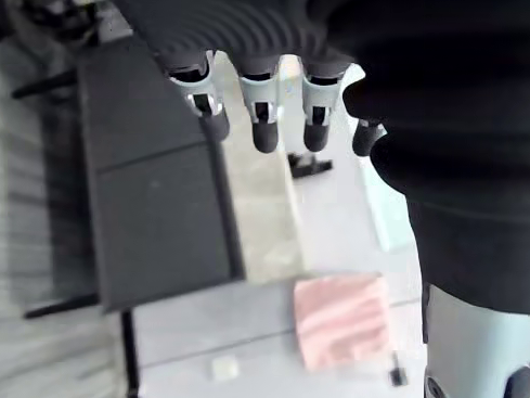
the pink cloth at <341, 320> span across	32.1 cm
